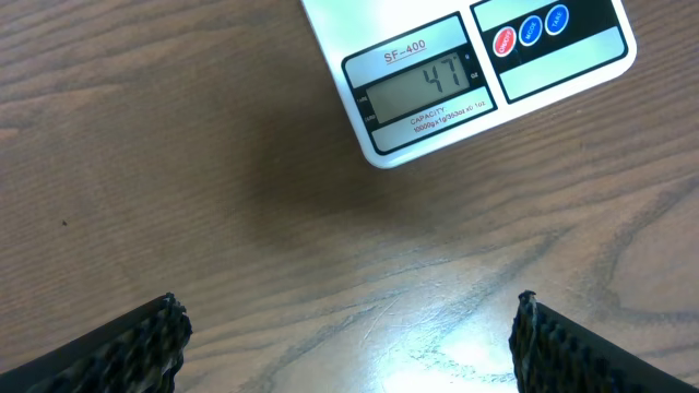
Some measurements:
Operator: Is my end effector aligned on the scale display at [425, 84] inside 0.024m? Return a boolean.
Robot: false
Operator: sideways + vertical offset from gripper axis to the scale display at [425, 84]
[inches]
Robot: right: 1.6 / up: 1.7
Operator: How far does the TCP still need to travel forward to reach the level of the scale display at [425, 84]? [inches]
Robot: 4.8
